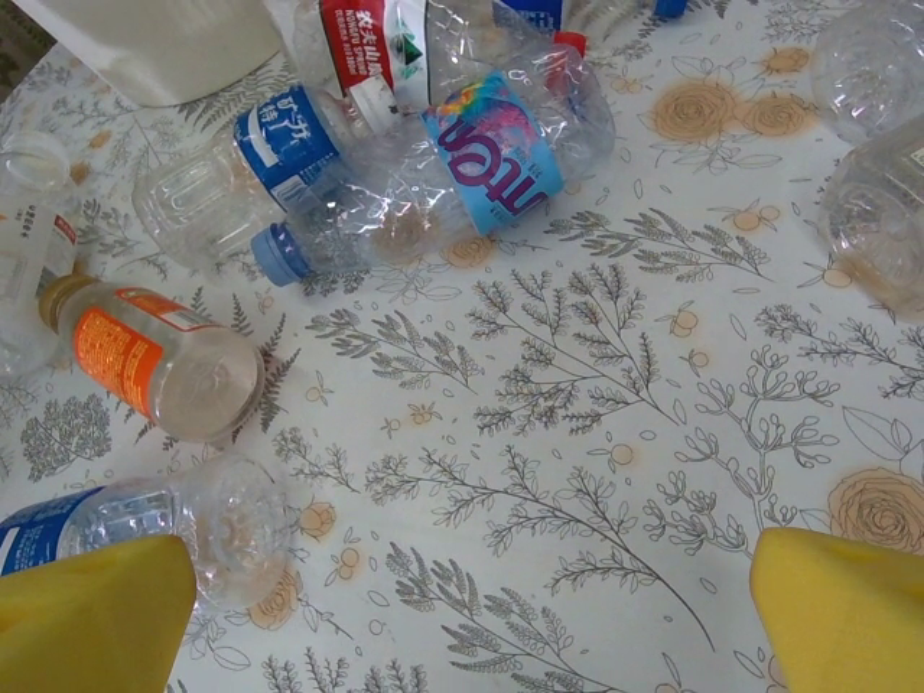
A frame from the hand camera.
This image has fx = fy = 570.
If the photo were rotated 180 degrees, which side of the labelled bottle at column 178, row 367 would the blue-labelled bottle at column 459, row 169 be on, left or right?
Answer:
left
Would shifting the blue-labelled bottle at column 459, row 169 a little to the right in the picture bring it closer to the labelled bottle at column 178, row 367 there?
Answer:
no
